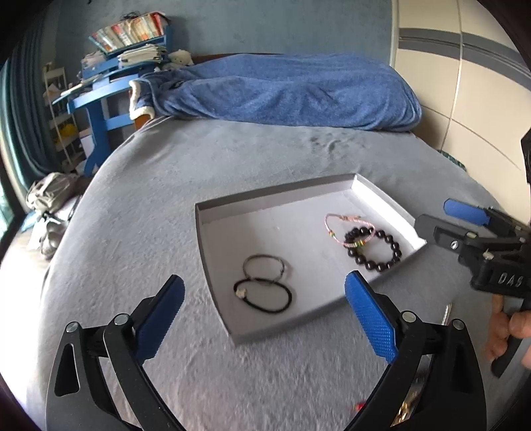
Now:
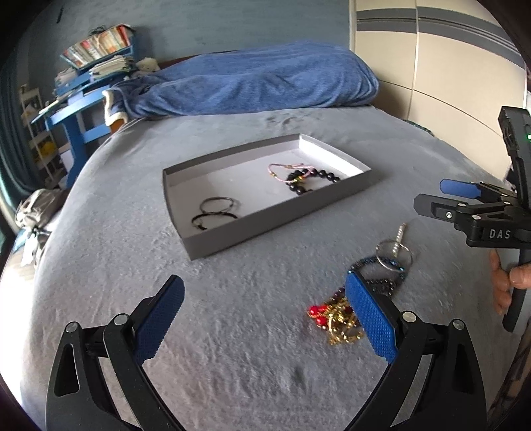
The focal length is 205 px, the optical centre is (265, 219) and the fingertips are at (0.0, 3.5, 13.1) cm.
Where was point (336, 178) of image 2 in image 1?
[395, 245]
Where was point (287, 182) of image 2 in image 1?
[345, 245]
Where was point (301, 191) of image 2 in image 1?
[361, 260]
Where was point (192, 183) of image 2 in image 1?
[230, 222]
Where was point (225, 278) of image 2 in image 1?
[275, 370]
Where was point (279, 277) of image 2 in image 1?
[333, 373]
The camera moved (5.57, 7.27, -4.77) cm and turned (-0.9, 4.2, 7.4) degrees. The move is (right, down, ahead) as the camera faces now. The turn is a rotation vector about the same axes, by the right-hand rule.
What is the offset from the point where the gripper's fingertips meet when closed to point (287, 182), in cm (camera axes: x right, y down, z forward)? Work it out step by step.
Match in image 1: (345, 245)
Lens distortion: small
With the camera's turn undone = (345, 245) rotated by (0.9, -4.2, -7.4) degrees = (330, 232)
Parallax in y = 232 - 182 = 50 px
Pixels from centre = 232 - 219 = 13 px
Depth = (focal length * move down - pixels from centre * move ahead) / parallax = (205 * 7.27 - 13 * (-4.77)) / 50 = (1490.35 - (-62.01)) / 50 = 1552.36 / 50 = 31.0 cm
Right of the camera = (x - centre x) * depth / focal length = (287 - 265) * 31.0 / 205 = 3.3 cm
Down from the camera = (y - centre y) * depth / focal length = (182 - 219) * 31.0 / 205 = -5.6 cm
From the fingertips = (right, down, depth) - fingertips = (3.3, -5.6, 31.0) - (0.0, 3.5, 13.1) = (3.3, -9.1, 17.9) cm
Between the fingers? no
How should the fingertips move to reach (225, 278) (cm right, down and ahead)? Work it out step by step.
Match in image 1: (275, 370)
Lens distortion: too large to triangulate
Depth by eye: about 19.6 cm
Right of the camera: about -4.0 cm
Down from the camera: about 6.0 cm
From the fingertips = (right, down, depth) - fingertips = (-4.0, 6.0, 19.6) - (0.0, 3.5, 13.1) = (-4.0, 2.5, 6.5) cm
Between the fingers? no
